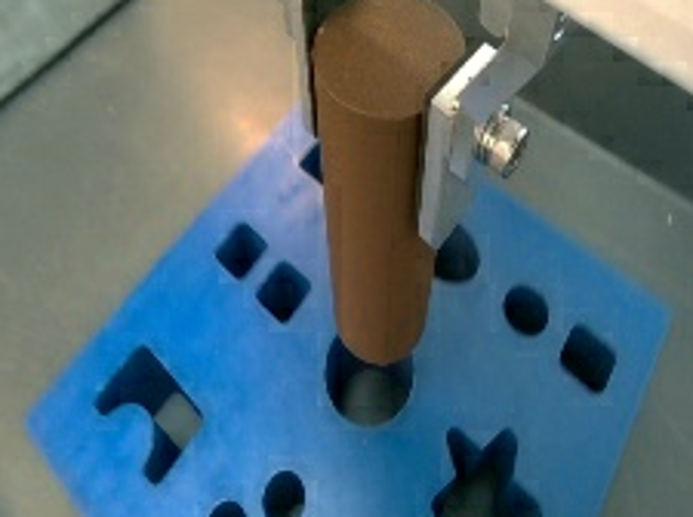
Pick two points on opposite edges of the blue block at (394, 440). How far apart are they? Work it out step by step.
Real span ~ 24.0 cm
Edge pixels: (101, 331), (595, 516)
Span in the image = sqrt((595 - 101)**2 + (516 - 331)**2) = 528 px
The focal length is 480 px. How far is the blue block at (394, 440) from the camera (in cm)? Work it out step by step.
Depth = focal length * real span / span in the image = 480 * 24.0 / 528 = 21.8 cm
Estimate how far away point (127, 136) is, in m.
0.37
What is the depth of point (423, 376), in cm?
22.7
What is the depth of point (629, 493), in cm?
25.1
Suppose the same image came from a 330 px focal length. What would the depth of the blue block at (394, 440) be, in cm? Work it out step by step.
Depth = focal length * real span / span in the image = 330 * 24.0 / 528 = 15.0 cm
